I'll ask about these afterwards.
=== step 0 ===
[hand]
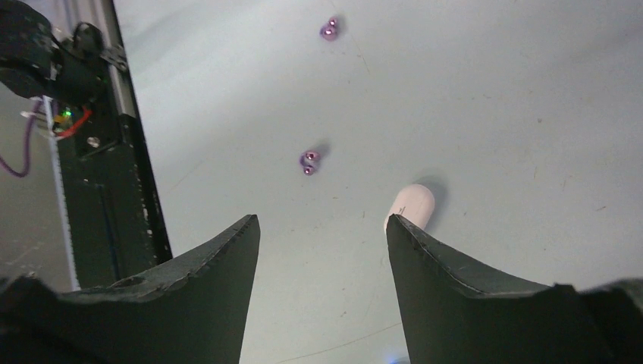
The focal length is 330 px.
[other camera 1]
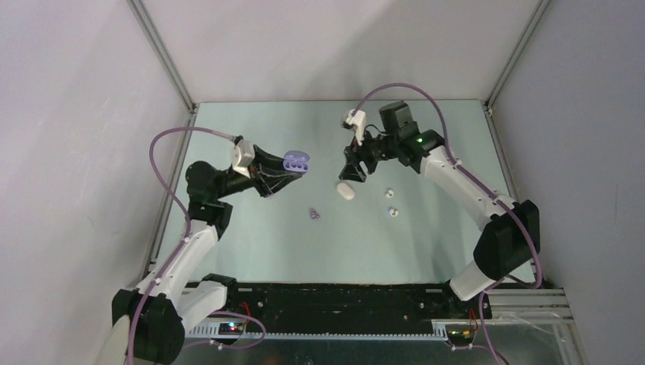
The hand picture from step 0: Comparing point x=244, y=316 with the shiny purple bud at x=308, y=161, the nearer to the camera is point x=244, y=316.
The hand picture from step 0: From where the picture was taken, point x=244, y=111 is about 41.9 centimeters away.
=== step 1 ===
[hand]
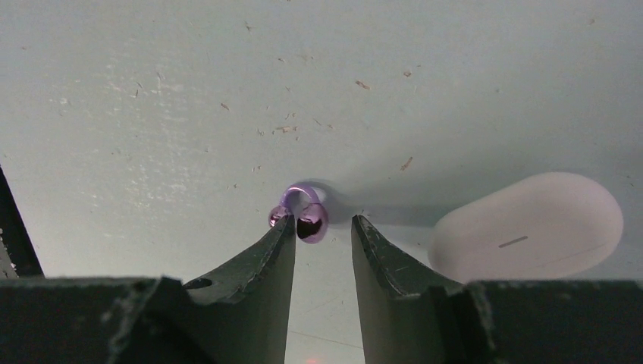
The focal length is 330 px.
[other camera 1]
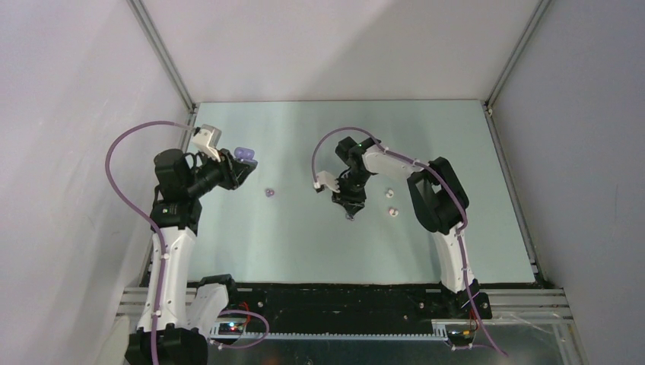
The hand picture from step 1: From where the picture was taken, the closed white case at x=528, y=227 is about 11.3 centimeters away.
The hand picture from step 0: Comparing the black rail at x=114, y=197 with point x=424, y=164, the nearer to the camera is point x=424, y=164.
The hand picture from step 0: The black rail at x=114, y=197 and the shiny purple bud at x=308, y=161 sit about 27.3 centimeters from each other.
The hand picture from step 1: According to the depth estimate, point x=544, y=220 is 11.1 centimeters from the camera.
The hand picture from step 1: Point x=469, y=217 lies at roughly 12.4 centimeters from the camera.
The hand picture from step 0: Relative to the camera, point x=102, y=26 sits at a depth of 48.4 centimeters.
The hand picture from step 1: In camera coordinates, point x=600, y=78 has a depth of 10.7 centimeters.
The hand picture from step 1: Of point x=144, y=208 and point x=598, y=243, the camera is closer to point x=598, y=243.
